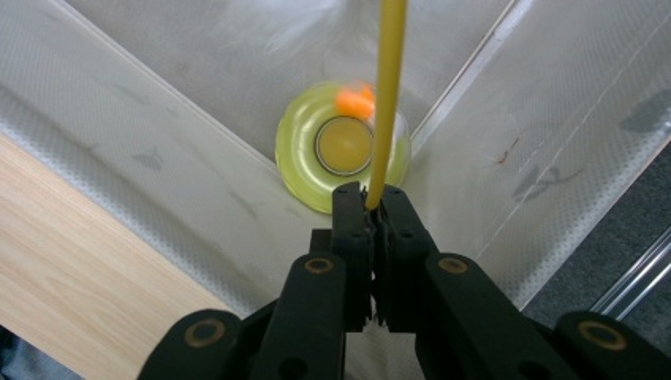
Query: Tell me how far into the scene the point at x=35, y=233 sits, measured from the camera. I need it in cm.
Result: About 29.2 cm.
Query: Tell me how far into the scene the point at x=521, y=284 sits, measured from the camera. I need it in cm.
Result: About 7.7 cm.
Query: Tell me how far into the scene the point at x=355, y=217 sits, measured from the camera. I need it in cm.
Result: About 9.3 cm.
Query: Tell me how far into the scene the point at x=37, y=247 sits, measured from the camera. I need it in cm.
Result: About 29.4 cm.
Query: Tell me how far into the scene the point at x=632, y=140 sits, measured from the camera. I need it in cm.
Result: About 7.8 cm.
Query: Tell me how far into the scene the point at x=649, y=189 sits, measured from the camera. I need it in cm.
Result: About 90.5 cm.
